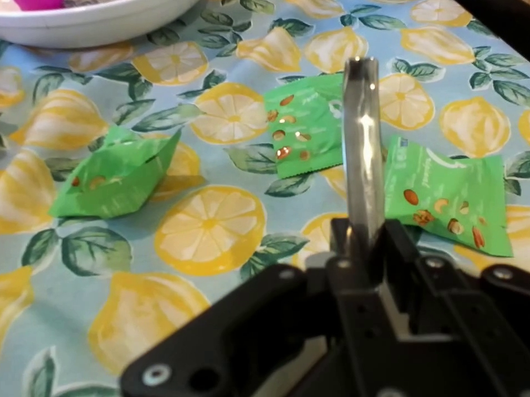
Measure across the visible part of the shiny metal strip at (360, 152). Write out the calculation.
Real size ≈ 1.5 cm
Opposite edges: (342, 153), (381, 151)
Size in pixels = sqrt((381 - 342)^2 + (153 - 151)^2) = 39 px
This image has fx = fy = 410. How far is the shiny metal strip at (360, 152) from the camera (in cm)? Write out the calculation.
Distance from the camera = focal length * real size / size in pixels = 410 * 1.5 / 39 = 15.8 cm
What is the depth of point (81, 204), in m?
0.27
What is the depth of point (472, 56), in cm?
44.1
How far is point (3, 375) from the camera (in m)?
0.22
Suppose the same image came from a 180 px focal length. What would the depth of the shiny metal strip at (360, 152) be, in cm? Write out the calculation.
Distance from the camera = focal length * real size / size in pixels = 180 * 1.5 / 39 = 6.9 cm
